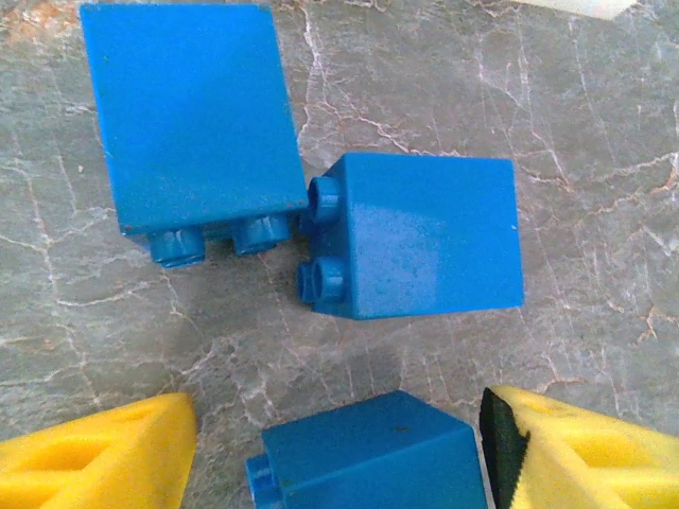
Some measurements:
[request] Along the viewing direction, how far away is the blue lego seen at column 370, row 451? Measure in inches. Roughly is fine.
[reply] The depth is 3 inches.
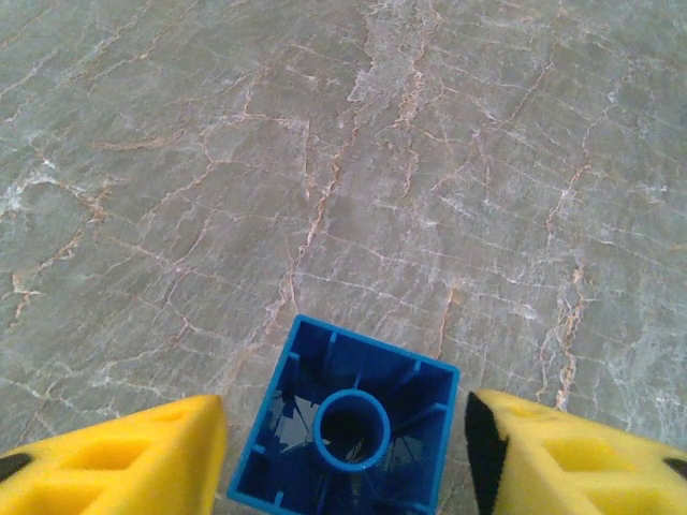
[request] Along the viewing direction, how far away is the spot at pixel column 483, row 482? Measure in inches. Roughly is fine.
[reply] The depth is 3 inches.
